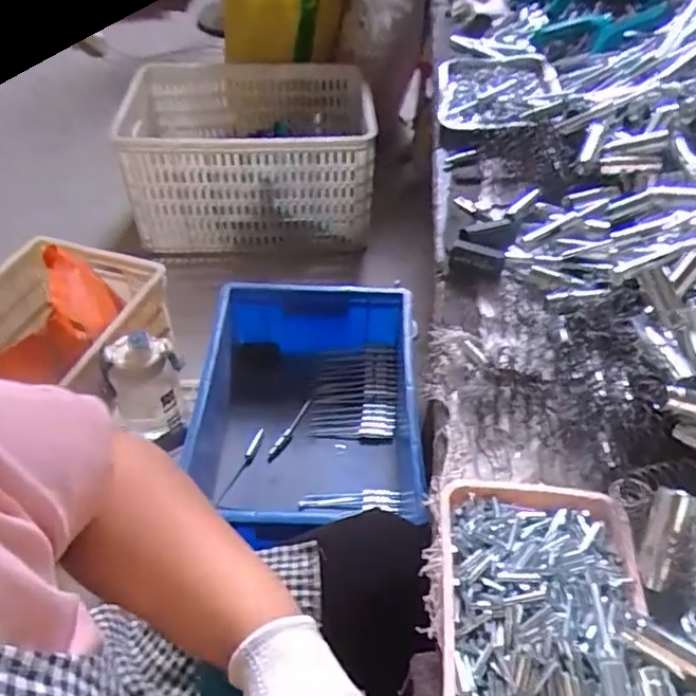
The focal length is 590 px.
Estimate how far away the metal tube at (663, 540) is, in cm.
41.5
